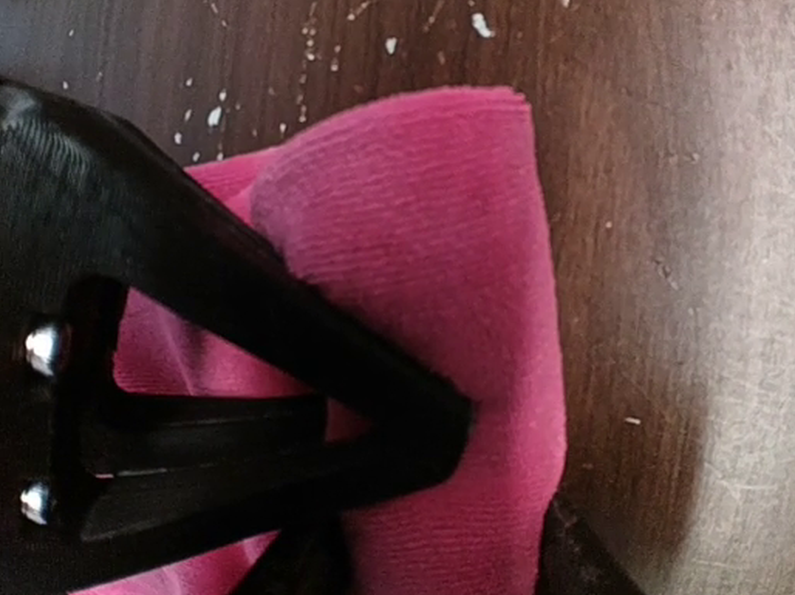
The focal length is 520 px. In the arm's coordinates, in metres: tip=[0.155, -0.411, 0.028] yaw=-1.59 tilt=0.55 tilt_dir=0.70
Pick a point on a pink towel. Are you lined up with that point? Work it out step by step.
Pink towel: pixel (402, 204)
Spot straight below the gripper: (436, 519)
Error right in the picture ≈ 0.005 m, after correcting for the viewing angle (in raw pixels, the point is left of the landing spot)
Error up in the picture ≈ 0.059 m
Picture right, in the arm's axes = (cos(yaw), sin(yaw)) = (cos(-1.59), sin(-1.59)) = (-0.019, -1.000)
Picture up, in the arm's axes = (-sin(yaw), cos(yaw)) = (1.000, -0.019)
Move = error right · picture right + error up · picture up = 0.005 · (-0.019, -1.000) + 0.059 · (1.000, -0.019) = (0.059, -0.006) m
Target = tip + move = (0.155, -0.411) + (0.059, -0.006) = (0.214, -0.417) m
Length of the move = √(0.059² + (-0.006)²) = 0.059 m
Lined up (within 0.02 m)? 0.059 ≥ 0.02, so no
